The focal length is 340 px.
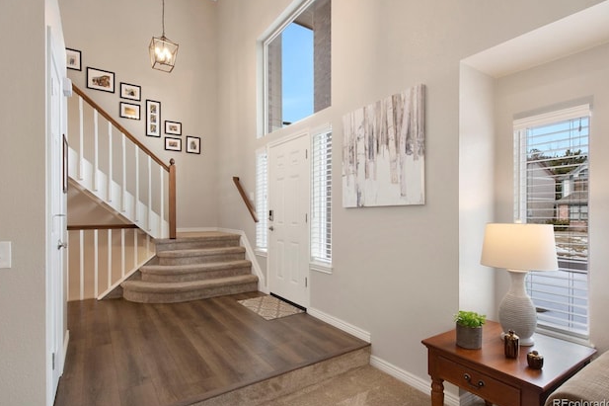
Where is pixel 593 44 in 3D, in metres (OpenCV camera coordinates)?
(1.66, -0.91, 1.97)

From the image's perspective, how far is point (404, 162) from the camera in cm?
258

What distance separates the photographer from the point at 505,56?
2180 millimetres

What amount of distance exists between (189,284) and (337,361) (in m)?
2.36

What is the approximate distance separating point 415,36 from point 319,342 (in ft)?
8.39

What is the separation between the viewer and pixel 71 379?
2303mm

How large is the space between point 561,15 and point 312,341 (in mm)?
2773

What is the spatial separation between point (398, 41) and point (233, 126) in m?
3.56

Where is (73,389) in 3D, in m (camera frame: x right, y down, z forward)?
(-1.48, 1.20, 2.18)

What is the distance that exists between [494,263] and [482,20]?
1479 millimetres

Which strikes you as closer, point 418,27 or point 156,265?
point 418,27

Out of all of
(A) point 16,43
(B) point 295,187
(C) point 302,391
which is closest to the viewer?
(A) point 16,43

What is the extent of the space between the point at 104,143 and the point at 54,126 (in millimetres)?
3649

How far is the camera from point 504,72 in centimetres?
240

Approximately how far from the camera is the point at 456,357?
71.4 inches

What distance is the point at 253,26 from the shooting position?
4.92m

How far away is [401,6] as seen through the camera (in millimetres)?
2613

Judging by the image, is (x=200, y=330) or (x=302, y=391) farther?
(x=200, y=330)

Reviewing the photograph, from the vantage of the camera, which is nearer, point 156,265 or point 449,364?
point 449,364

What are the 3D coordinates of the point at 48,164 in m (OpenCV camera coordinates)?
(-1.32, -0.20, 1.74)

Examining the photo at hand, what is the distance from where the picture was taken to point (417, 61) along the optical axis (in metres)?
2.51

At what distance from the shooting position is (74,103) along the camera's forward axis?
16.4ft

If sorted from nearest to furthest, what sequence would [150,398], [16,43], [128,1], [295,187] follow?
1. [16,43]
2. [150,398]
3. [295,187]
4. [128,1]
